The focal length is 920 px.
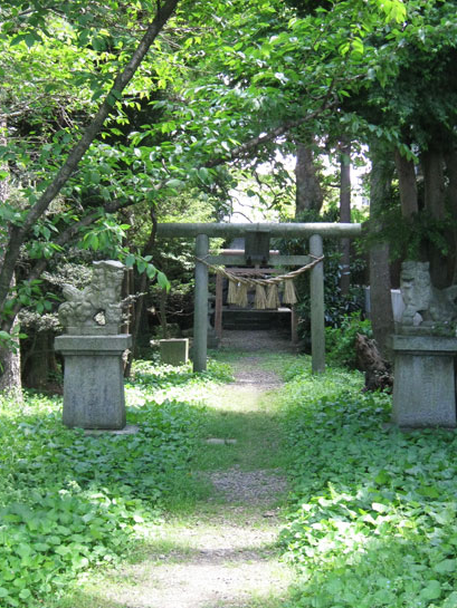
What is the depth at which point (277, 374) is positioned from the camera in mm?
18926

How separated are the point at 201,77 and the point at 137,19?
1645 mm

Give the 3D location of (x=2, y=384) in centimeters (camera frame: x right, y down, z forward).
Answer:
(-317, 113, 1300)

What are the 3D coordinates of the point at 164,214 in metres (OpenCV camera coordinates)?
(-1.29, -1.82, 18.66)

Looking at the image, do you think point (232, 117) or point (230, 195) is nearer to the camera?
point (232, 117)

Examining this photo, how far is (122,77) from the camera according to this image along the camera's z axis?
639cm

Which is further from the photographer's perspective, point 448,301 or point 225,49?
point 448,301

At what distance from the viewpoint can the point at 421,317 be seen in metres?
10.1

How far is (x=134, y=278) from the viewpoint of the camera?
19.9 meters

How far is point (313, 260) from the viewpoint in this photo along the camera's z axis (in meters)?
18.3

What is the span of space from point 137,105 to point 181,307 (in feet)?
56.2

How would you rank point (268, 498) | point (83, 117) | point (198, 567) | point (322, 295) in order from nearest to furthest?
point (198, 567)
point (268, 498)
point (83, 117)
point (322, 295)

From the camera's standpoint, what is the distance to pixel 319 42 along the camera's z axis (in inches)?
311

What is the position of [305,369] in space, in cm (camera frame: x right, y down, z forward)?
(158, 135, 1870)

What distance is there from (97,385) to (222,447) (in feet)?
5.36

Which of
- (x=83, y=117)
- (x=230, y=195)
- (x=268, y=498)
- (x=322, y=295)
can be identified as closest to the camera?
(x=268, y=498)

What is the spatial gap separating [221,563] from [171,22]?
17.2 feet

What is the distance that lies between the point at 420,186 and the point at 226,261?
7.69 meters

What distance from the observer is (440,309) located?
1009 cm

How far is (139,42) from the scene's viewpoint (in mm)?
7043

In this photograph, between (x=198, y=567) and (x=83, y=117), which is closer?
(x=198, y=567)

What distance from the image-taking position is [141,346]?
2110 cm

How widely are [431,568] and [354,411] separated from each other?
6.45 metres
